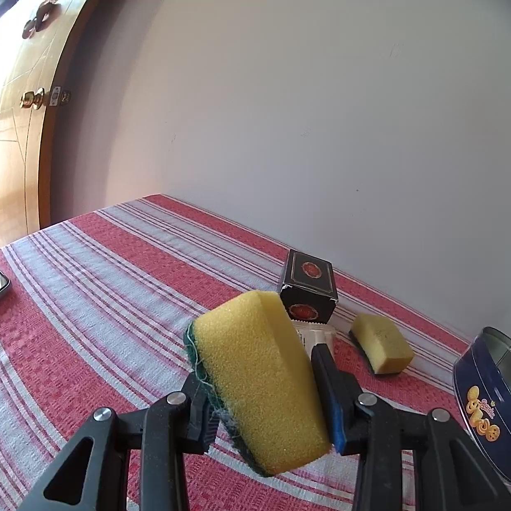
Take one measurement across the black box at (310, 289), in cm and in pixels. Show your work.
Real size ≈ 5.8 cm
Opposite edges: (279, 279), (337, 299)
Size in the image = sqrt((337 - 279)^2 + (299 - 279)^2) = 61 px
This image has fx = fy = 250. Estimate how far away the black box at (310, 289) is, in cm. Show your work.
Distance = focal length * real size / size in the image = 250 * 5.8 / 61 = 23.8 cm
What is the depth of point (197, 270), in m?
0.288
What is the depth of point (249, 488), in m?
0.113
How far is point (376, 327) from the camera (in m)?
0.250
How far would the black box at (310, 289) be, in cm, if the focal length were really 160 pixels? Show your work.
Distance = focal length * real size / size in the image = 160 * 5.8 / 61 = 15.2 cm
